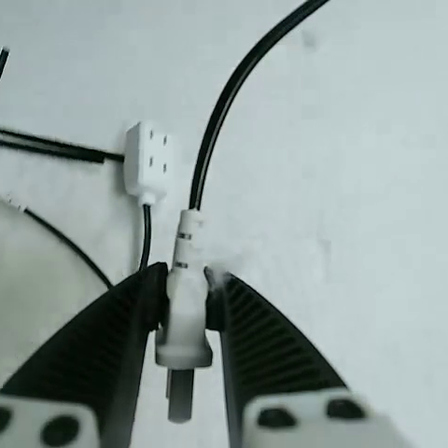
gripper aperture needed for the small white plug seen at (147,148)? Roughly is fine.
3cm
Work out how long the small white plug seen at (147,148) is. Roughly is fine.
5cm
